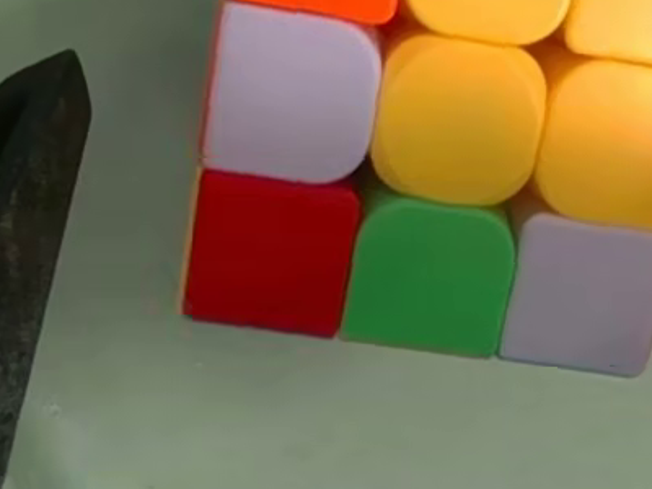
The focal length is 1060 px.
What is the depth value of the spot at [315, 132]? No need to be exact.

The depth of the spot at [315, 132] is 116 millimeters.

How far does the camera sit from the spot at [484, 266]? No need to be exact.

The z-distance from the camera to the spot at [484, 266] is 120 millimeters.

Which is nearer in depth, the spot at [98, 67] or the puzzle cube at [465, 101]?

Comparing the spot at [98, 67] with the puzzle cube at [465, 101], the nearer to the camera is the puzzle cube at [465, 101].

how far the puzzle cube at [465, 101] from the spot at [315, 132]
No need to be exact.

The segment joining the puzzle cube at [465, 101] and the spot at [315, 132] has a length of 17 millimeters.

Would the spot at [286, 455] be farther from the viewpoint than the spot at [517, 69]? Write 1 for yes and 0 for no.

1

Give me the depth of the spot at [209, 39]. No need to be exact.

The camera's distance to the spot at [209, 39] comes out to 168 millimeters.

What's the distance to the spot at [546, 483] from the camera position? No need to be exact.

The spot at [546, 483] is at a depth of 193 millimeters.

Q: distance between the spot at [286, 455] and the spot at [98, 67]? No need to be exact.

The segment joining the spot at [286, 455] and the spot at [98, 67] has a length of 75 millimeters.

